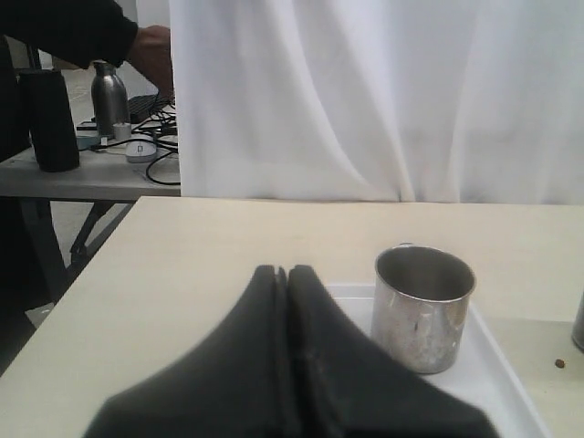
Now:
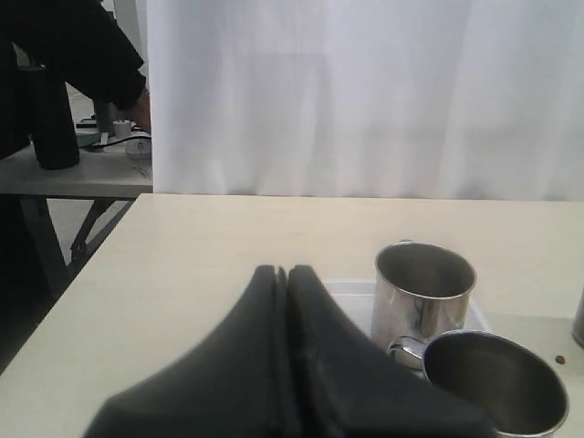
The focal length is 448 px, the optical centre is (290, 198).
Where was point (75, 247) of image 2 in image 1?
[74, 250]
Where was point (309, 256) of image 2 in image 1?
[312, 260]
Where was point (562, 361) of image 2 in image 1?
[561, 365]
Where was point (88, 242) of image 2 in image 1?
[87, 244]
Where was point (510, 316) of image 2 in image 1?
[510, 319]
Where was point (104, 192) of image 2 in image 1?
[104, 195]
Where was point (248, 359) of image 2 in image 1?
on the gripper
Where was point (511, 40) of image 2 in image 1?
[510, 44]
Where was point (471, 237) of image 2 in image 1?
[470, 241]
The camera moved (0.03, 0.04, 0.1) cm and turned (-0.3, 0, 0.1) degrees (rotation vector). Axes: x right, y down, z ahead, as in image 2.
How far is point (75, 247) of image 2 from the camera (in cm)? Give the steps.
Same point in image 1: (74, 250)
Lens distortion: small
Corrected for the turn = (74, 250) rotated by (0.3, 0, -0.1) degrees = (74, 248)
Shift in x = 74 - 75 = -1 px, too small to triangulate
Depth ≈ 100.5 cm
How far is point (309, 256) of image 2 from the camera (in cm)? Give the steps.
Same point in image 1: (312, 260)
Lens distortion: small
Corrected for the turn = (312, 260) rotated by (0.3, 0, -0.1) degrees = (312, 258)
Shift in x = 312 - 309 = 3 px, too small to triangulate
Depth ≈ 55.5 cm
